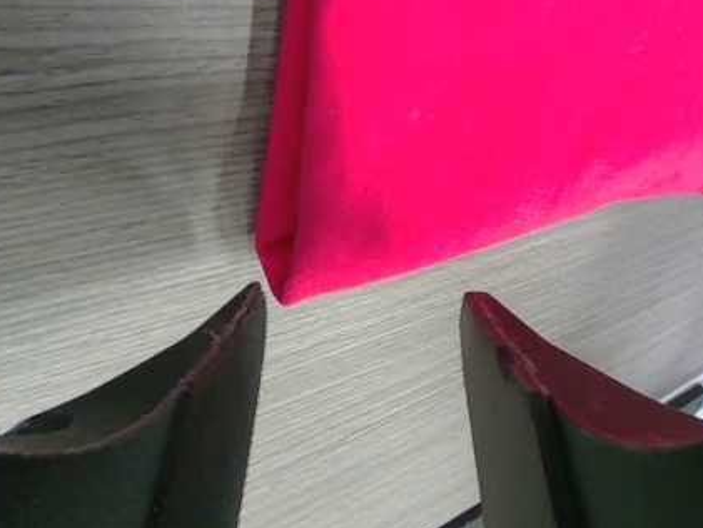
Measured from the camera, the farther of the surface at column 374, row 467 and the surface at column 214, row 172 is the surface at column 374, row 467.
The nearer to the camera, of the surface at column 109, row 416 and the surface at column 152, row 109, is the surface at column 109, row 416.
The estimated depth of the surface at column 196, row 435 from the camera is 86mm.
As far as I can tell, the surface at column 346, row 462 is 267mm from the camera.
